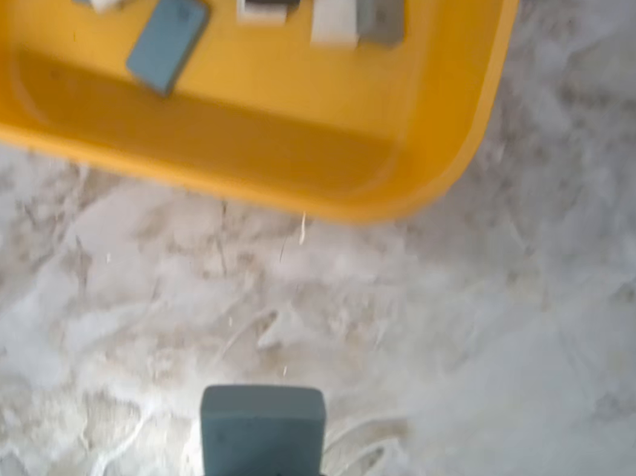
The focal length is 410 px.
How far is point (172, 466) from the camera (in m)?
0.23
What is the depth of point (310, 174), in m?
0.22
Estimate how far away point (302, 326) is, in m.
0.23
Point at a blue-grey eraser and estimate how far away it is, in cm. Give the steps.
Pixel: (176, 23)
Edge pixels: (144, 27), (190, 52)
Size in the image = sqrt((190 - 144)^2 + (52 - 27)^2) = 52 px
Actual size ≈ 2.6 cm
Distance from the camera = focal length * actual size / size in the image = 410 * 2.6 / 52 = 20.5 cm
